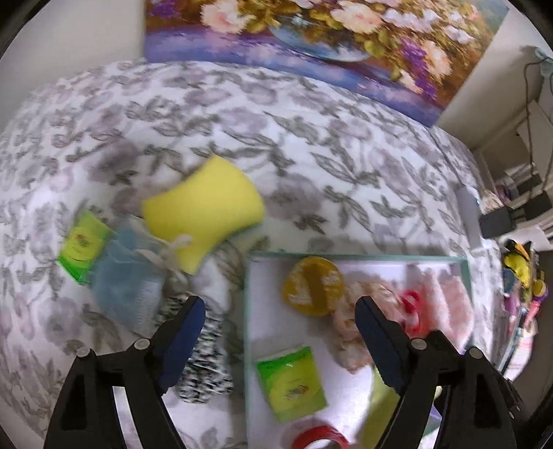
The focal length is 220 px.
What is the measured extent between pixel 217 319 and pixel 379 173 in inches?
10.25

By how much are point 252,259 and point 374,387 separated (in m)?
0.187

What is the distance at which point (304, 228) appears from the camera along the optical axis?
0.730 feet

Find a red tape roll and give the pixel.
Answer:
(319, 442)

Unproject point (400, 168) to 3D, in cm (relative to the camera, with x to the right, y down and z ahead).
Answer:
(18.2, -8.6, 28.6)

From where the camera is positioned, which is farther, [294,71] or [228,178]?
[294,71]

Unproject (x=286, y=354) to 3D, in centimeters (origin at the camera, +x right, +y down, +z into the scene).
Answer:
(0.8, 10.3, 15.5)

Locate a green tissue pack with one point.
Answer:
[84,250]

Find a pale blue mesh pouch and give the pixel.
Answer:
(125, 280)

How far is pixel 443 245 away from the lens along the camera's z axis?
0.843 feet

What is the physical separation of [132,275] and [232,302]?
3.49 inches

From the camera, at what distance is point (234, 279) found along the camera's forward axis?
0.192 metres

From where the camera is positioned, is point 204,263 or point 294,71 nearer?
point 204,263

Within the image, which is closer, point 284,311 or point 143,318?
point 143,318

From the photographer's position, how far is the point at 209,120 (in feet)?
0.768

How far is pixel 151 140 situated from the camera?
0.222 meters

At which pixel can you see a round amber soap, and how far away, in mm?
(313, 286), 176 mm

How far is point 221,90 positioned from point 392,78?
0.962 ft

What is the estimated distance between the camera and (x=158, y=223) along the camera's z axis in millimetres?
164

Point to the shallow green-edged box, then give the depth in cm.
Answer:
(356, 258), 19.4 cm

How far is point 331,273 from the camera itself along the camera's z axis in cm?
17.5

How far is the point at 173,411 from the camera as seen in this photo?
13.3cm

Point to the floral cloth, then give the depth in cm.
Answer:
(243, 110), 26.7 cm
